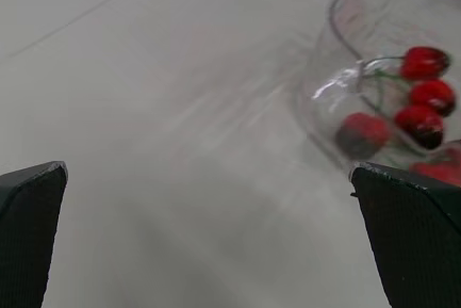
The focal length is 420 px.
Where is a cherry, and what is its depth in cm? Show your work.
Location: (420, 122)
Edges: (404, 108), (441, 140)
Span in the image = √((441 − 404)² + (140 − 108)²) = 49 px
Physical span ≈ 3.0 cm
Depth = focal length × physical span / span in the image = 420 × 3.0 / 49 = 25.7 cm
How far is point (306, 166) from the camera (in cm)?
25.3
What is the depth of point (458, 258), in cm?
6.5
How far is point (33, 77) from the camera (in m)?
0.28
